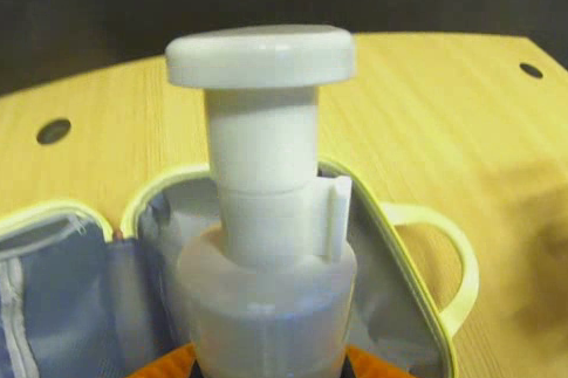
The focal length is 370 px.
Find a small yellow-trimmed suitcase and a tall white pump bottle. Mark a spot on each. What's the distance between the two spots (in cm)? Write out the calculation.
Small yellow-trimmed suitcase: pixel (48, 296), depth ≈ 29.8 cm
Tall white pump bottle: pixel (267, 269), depth ≈ 8.6 cm
Difference in the image plane ≈ 22.9 cm
Depth difference = 29.8 − 8.6 = 21.2 cm
Total distance = √(difference in the image plane² + depth difference²) = √(22.9² + 21.2²) = 31.2 cm
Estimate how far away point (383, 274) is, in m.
0.284
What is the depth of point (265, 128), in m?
0.070
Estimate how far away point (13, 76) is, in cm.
47.0
